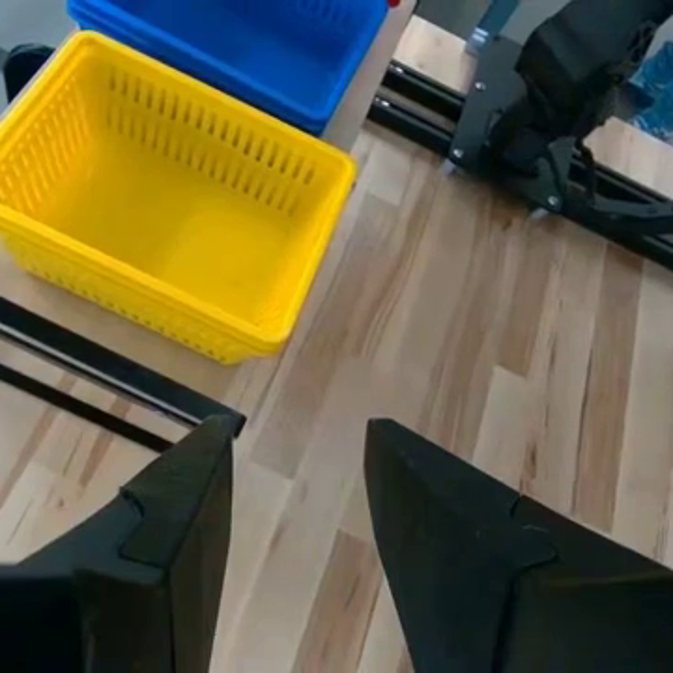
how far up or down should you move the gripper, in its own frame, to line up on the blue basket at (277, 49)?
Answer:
Up by 0.101 m
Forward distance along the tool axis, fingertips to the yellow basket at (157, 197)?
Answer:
0.251 m
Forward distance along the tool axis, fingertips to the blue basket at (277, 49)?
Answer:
0.345 m
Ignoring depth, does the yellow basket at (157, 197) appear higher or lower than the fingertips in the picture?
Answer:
Higher
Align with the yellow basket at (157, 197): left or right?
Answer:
Left
